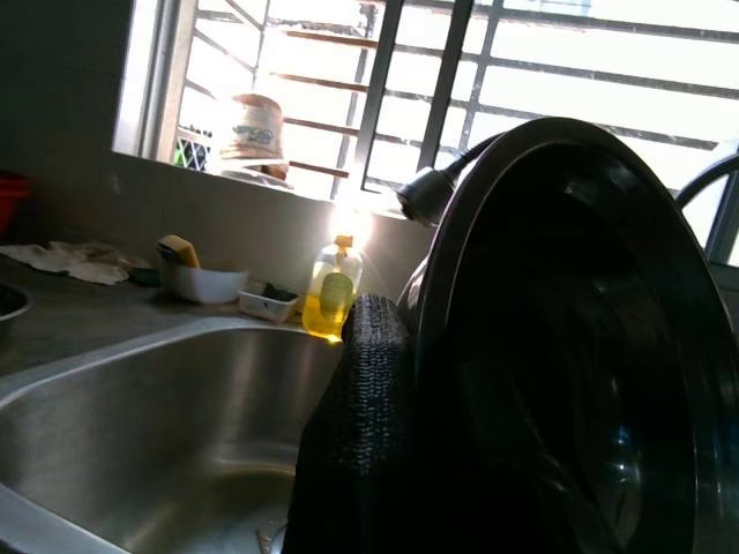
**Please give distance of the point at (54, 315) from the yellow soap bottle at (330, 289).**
32.4 cm.

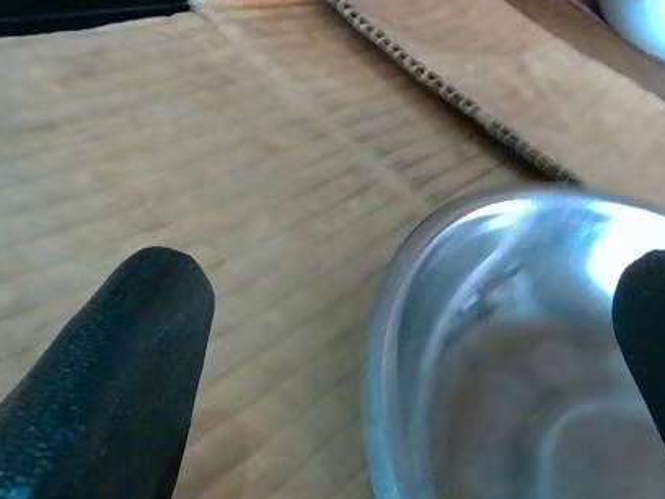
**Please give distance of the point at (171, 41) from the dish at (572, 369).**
15.4 cm.

